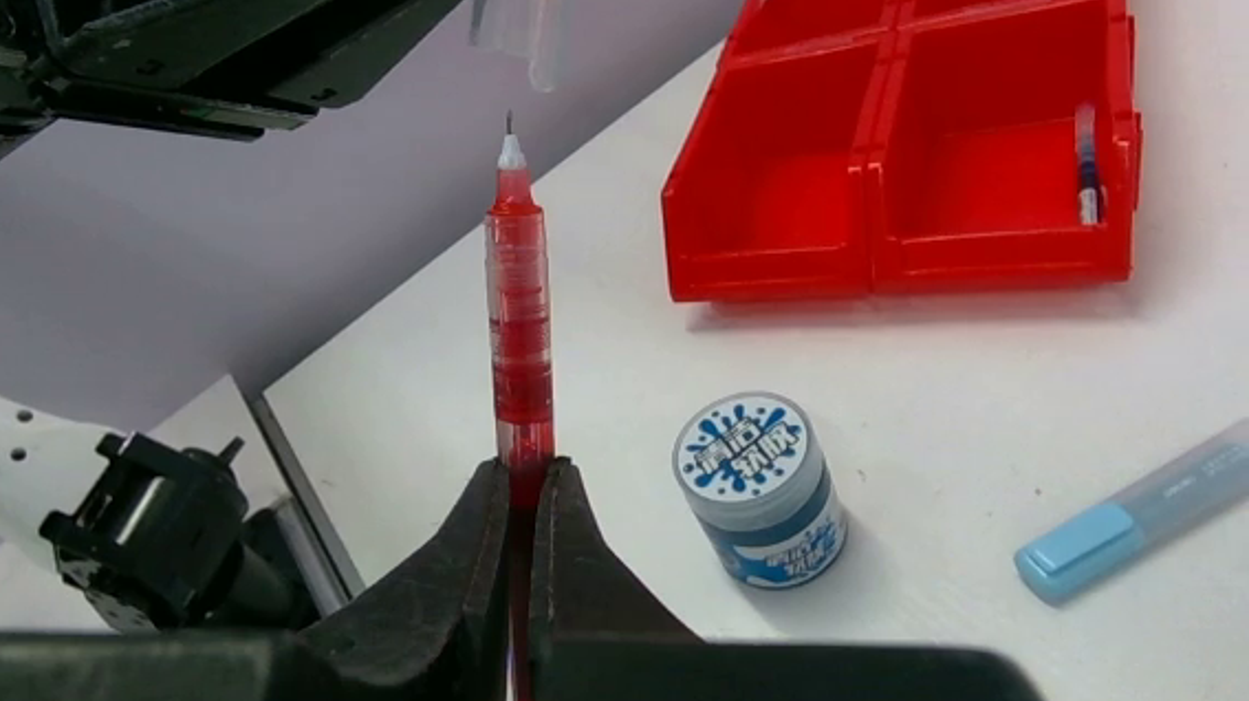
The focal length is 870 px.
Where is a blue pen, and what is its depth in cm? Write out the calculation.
Position in the image: (1197, 486)
Edges: (1128, 488), (1160, 543)
Apparent size = √((1160 − 1128)² + (543 − 488)²) = 64 px
Real size ≈ 2.4 cm
Distance from the camera = focal length × real size / apparent size = 870 × 2.4 / 64 = 32.6 cm
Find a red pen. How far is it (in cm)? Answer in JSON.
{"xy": [516, 254], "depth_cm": 13.1}
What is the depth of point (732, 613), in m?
0.404
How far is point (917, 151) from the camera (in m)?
0.519
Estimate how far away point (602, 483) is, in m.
0.492
